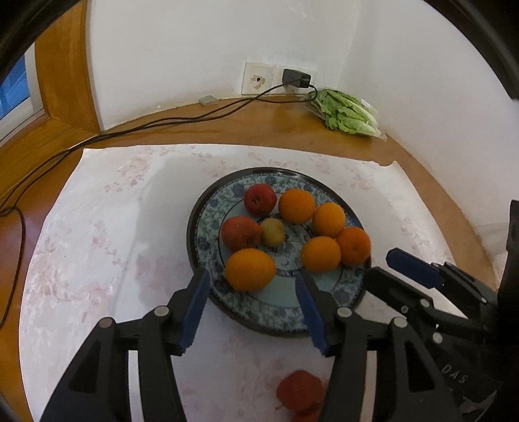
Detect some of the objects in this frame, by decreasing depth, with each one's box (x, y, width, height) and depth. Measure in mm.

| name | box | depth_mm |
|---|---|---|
| white wall socket | [241, 62, 75, 33] | 399 |
| black power adapter | [282, 68, 29, 20] | 394 |
| green lettuce | [312, 89, 69, 47] | 380 |
| red fruit | [244, 184, 33, 33] | 179 |
| orange fruit | [278, 189, 38, 35] | 178 |
| orange fruit | [312, 202, 34, 36] | 174 |
| small yellow-green fruit | [260, 218, 25, 30] | 165 |
| orange fruit | [336, 227, 35, 39] | 157 |
| white floral tablecloth | [19, 144, 434, 278] | 155 |
| orange fruit | [300, 236, 41, 36] | 153 |
| red fruit | [221, 216, 41, 37] | 151 |
| blue patterned plate | [187, 168, 183, 169] | 142 |
| orange fruit | [224, 248, 52, 43] | 133 |

